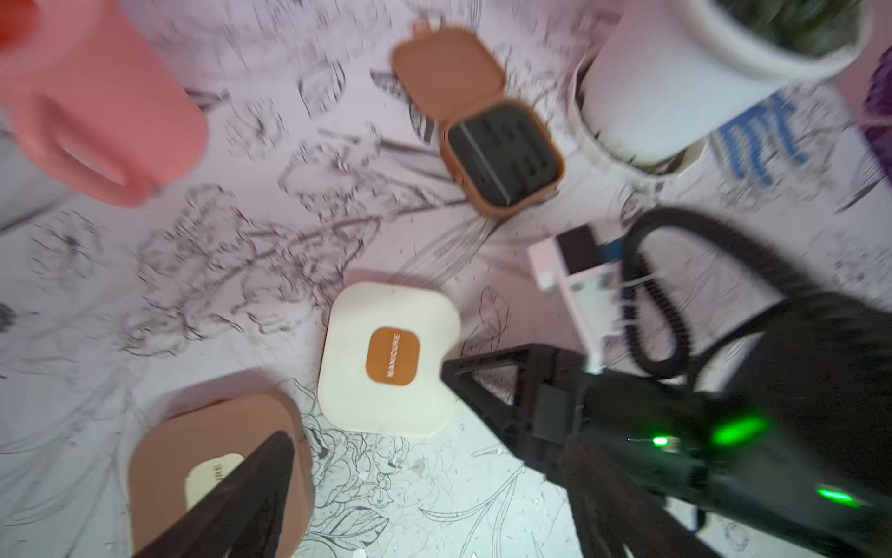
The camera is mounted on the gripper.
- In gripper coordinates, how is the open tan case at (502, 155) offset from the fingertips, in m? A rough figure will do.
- The TCP reaches the open tan case at (502, 155) after a tool-frame translation of 0.07 meters to the right, 0.05 meters up and 0.27 meters forward.
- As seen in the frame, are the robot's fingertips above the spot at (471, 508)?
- Yes.
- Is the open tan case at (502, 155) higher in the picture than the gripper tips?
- Yes.
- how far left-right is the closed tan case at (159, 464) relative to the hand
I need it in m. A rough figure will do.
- The lateral shift required before the jaws line up with the closed tan case at (159, 464) is 0.18 meters to the left.
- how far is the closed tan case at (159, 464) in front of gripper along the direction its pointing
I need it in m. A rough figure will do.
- The approach-axis offset between the TCP and the closed tan case at (159, 464) is 0.07 meters.
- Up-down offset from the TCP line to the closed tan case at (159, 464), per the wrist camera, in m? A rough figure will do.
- Viewed through the wrist-mounted camera, the closed tan case at (159, 464) is displaced vertically from the gripper's boresight by 0.11 meters down.
